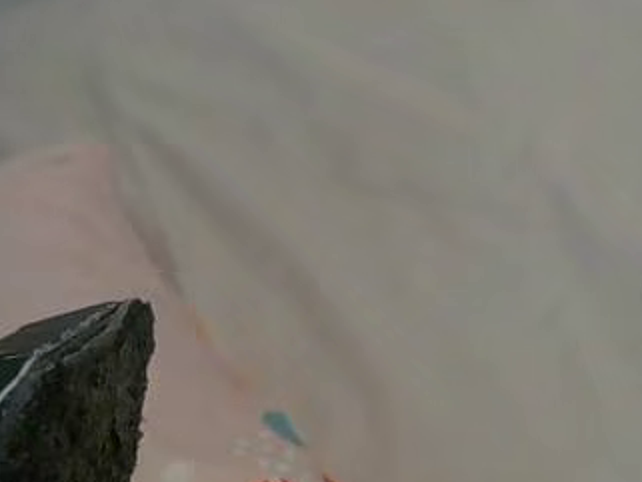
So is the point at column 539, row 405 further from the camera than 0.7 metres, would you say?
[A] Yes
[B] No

B

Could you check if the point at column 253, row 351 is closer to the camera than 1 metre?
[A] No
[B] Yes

B

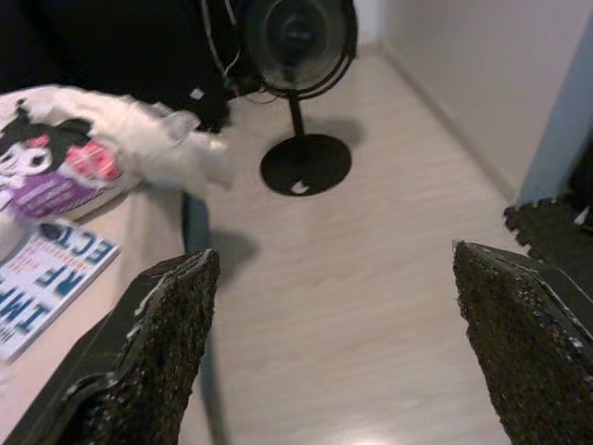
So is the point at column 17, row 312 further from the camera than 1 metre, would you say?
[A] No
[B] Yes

A

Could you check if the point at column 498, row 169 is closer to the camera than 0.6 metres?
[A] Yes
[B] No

B

